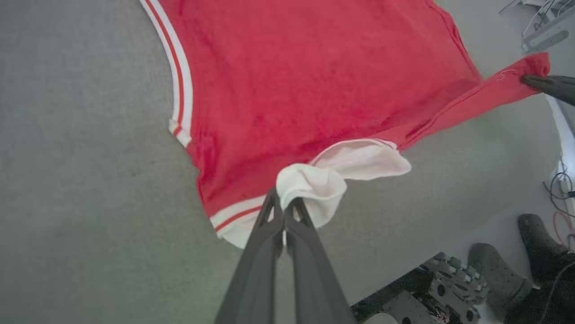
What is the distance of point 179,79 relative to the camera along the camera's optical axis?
187 millimetres

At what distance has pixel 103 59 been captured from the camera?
6.87 inches

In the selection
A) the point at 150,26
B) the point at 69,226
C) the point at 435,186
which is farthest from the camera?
the point at 435,186

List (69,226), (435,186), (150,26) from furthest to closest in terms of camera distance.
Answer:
(435,186) → (150,26) → (69,226)

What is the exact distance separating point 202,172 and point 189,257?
0.221ft

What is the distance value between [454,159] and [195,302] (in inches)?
13.48

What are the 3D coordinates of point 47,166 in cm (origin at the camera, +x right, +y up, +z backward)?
(-17.4, 0.4, -15.0)

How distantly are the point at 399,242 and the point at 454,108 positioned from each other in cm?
17.7

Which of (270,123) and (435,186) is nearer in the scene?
(270,123)

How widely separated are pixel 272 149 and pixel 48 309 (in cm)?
20.1

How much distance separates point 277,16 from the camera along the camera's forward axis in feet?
0.768

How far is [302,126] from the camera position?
0.215 metres

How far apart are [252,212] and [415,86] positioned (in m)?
0.262

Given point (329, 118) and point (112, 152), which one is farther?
point (329, 118)

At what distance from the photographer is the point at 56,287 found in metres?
0.142

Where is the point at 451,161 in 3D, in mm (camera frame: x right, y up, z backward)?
(220, 13, -287)

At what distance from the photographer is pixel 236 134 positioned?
0.193 m

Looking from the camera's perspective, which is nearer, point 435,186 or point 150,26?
point 150,26

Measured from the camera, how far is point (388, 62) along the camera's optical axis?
271 mm

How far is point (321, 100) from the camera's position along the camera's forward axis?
0.228m

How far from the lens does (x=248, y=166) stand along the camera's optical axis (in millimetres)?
192

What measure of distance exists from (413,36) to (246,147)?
0.949 ft

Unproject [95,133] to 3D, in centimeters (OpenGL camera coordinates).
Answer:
(-14.6, 2.9, -16.3)
